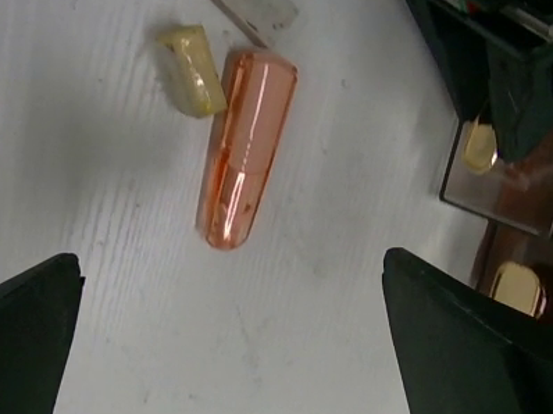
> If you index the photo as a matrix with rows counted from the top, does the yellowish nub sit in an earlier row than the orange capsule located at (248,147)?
yes
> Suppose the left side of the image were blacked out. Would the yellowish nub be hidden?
yes
